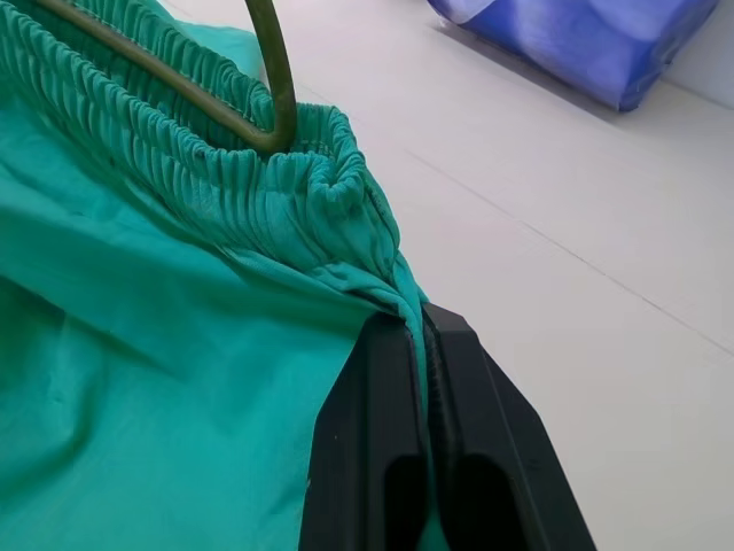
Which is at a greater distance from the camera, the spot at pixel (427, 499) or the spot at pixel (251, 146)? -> It's the spot at pixel (251, 146).
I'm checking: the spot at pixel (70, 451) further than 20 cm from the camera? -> no
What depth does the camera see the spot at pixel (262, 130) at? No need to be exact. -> The spot at pixel (262, 130) sits about 10 cm away.
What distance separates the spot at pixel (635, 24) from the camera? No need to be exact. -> Around 38 cm.
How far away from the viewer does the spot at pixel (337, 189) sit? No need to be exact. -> That's 8 cm.
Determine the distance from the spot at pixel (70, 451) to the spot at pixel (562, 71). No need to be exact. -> About 48 cm, straight-line.
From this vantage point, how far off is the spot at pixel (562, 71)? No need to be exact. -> Roughly 43 cm.
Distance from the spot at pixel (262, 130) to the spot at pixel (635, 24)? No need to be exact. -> It comes to 42 cm.
